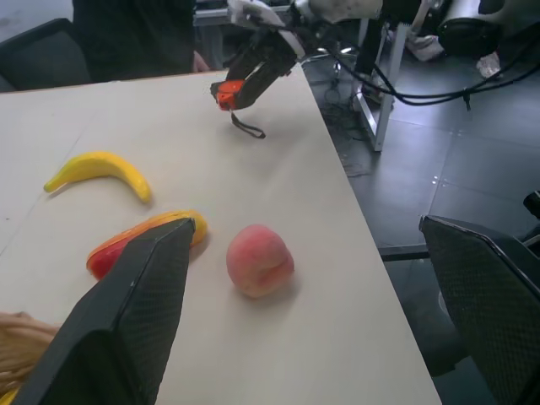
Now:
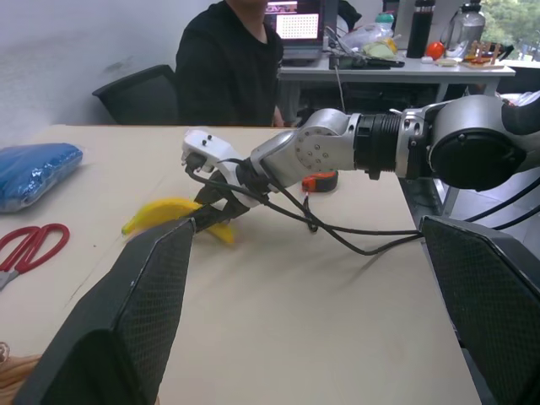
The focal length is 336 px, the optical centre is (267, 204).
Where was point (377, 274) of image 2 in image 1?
[303, 193]
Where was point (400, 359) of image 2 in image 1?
[328, 260]
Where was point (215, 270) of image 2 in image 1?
[146, 216]
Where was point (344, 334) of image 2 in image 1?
hidden
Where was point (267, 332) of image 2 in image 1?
[203, 261]
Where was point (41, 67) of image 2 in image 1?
out of view
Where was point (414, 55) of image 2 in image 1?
out of view
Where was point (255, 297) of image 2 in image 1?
hidden
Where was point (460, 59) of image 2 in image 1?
out of view
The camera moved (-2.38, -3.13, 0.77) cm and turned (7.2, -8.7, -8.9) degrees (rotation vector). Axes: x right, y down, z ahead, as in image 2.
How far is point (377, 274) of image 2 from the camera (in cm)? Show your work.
Match in image 1: (303, 193)
Lens distortion: small
Without the rotation = (303, 193) rotated by (-7.2, 8.7, 8.9) degrees = (354, 245)
Disparity in y = 245 - 274 = -29 px
Pixels from centre = 245 - 204 = 41 px
Depth = (focal length × move down - pixels from centre × move ahead) / disparity = (336 × (-3.13) - 41 × 0.77) / (-29) = (-1051.68 - 31.57) / (-29) = -1083.25 / (-29) = 37.4 cm
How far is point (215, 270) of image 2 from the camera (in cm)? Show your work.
Match in image 1: (146, 216)
Lens distortion: small
Without the rotation = (146, 216) rotated by (-7.2, 8.7, 8.9) degrees = (197, 243)
Disparity in y = 243 - 270 = -27 px
Pixels from centre = 243 - 204 = 39 px
Depth = (focal length × move down - pixels from centre × move ahead) / disparity = (336 × (-3.13) - 39 × 0.77) / (-27) = (-1051.68 - 30.03) / (-27) = -1081.71 / (-27) = 40.1 cm
